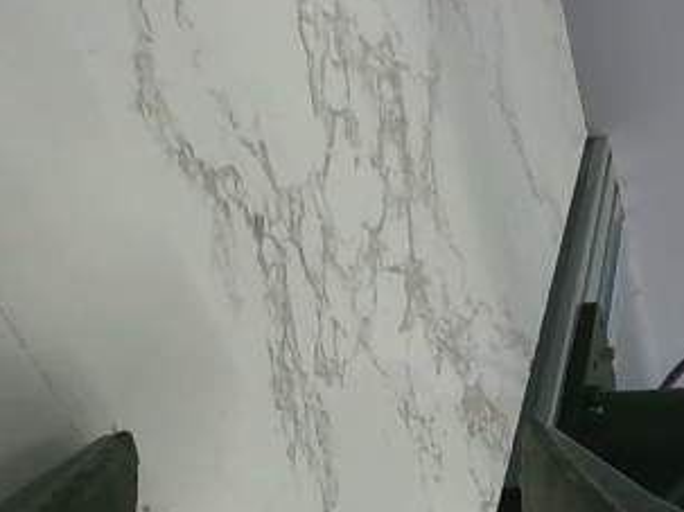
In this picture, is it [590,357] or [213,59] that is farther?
[590,357]

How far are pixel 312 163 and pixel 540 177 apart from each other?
0.901ft

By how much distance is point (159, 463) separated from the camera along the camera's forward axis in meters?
0.165

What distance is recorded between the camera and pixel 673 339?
789 millimetres

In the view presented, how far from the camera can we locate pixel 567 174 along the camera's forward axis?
1.824 ft

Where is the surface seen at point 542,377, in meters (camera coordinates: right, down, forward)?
(0.103, 0.063, 0.450)

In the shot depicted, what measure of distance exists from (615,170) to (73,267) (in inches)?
24.77

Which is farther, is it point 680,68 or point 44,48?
point 680,68

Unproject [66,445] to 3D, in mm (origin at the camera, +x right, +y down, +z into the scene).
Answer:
(-46, 32, 145)

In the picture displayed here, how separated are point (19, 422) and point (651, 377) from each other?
71.7 cm

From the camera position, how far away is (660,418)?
444mm

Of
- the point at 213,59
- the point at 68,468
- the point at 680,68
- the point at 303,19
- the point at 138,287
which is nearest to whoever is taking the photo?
the point at 68,468

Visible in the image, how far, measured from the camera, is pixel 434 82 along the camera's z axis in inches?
13.41

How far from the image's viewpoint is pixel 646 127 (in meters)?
0.693

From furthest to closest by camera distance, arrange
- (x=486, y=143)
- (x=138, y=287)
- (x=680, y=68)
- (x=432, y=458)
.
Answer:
(x=680, y=68), (x=486, y=143), (x=432, y=458), (x=138, y=287)

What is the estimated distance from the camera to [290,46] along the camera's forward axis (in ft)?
0.773

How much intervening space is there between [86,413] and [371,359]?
12.1cm

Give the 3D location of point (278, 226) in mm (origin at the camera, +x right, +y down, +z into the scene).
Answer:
(-16, -7, 219)

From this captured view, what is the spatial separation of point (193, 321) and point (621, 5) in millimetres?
554

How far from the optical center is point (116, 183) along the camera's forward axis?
6.52 inches

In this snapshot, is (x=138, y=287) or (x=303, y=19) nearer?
(x=138, y=287)

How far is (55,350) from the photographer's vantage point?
5.73 inches

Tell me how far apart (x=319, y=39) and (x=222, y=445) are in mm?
122
